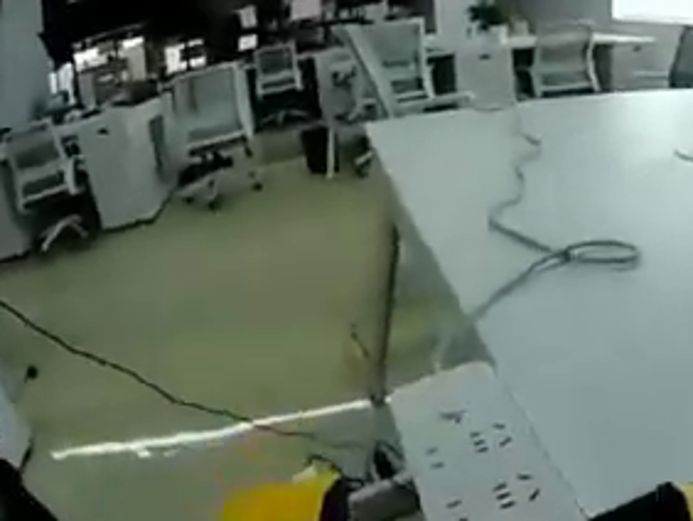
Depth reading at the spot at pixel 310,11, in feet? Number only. 16.7
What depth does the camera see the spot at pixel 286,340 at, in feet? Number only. 5.9
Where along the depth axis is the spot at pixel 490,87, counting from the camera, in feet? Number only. 10.3
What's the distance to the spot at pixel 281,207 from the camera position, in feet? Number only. 10.2
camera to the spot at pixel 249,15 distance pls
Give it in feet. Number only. 16.3
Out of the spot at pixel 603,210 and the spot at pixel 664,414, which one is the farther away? spot at pixel 603,210
